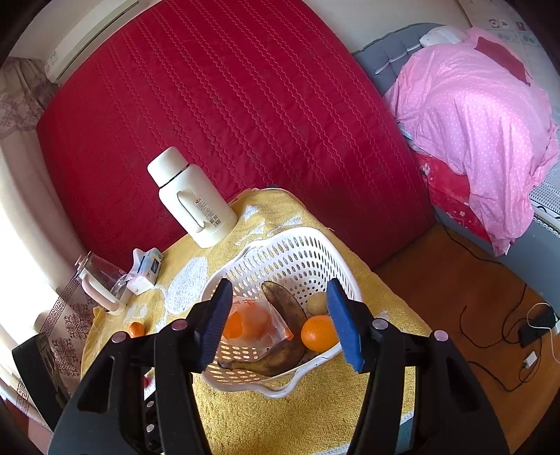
Distance (the dark banana near x=285, y=315, the small yellowish fruit near x=316, y=302) (cm) ... 3.6
nearest pick (the dark banana near x=285, y=315, the white basket near x=345, y=276) ... white basket
the small yellowish fruit near x=316, y=302 observed depth (cm) ... 22.1
the bagged orange fruit near x=250, y=323 compared to the point at x=297, y=207, nearer ... bagged orange fruit near x=250, y=323
